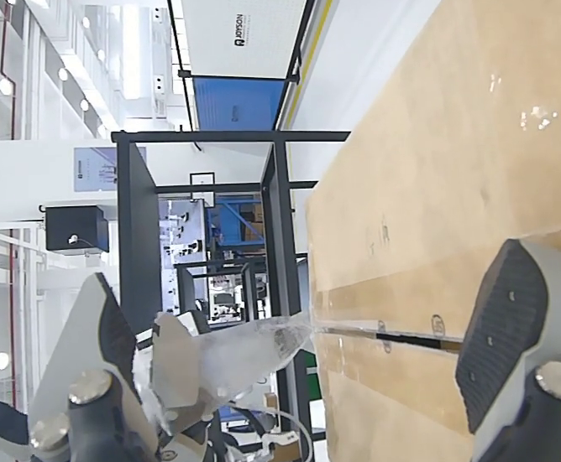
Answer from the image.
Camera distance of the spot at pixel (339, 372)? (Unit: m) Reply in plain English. Looking through the camera, the spot at pixel (339, 372) is about 0.32 meters away.
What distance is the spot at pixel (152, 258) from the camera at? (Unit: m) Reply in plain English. In camera coordinates, the spot at pixel (152, 258) has a depth of 1.05 meters.
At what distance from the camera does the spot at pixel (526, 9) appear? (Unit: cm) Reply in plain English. Looking through the camera, the spot at pixel (526, 9) is about 10 centimeters away.
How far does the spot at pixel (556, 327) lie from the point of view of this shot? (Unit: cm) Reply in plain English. The depth of the spot at pixel (556, 327) is 7 centimeters.
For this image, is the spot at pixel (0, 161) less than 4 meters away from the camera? yes
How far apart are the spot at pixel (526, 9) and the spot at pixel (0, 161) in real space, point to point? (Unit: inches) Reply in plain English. Straight-line distance, the spot at pixel (526, 9) to the spot at pixel (0, 161): 136 inches.
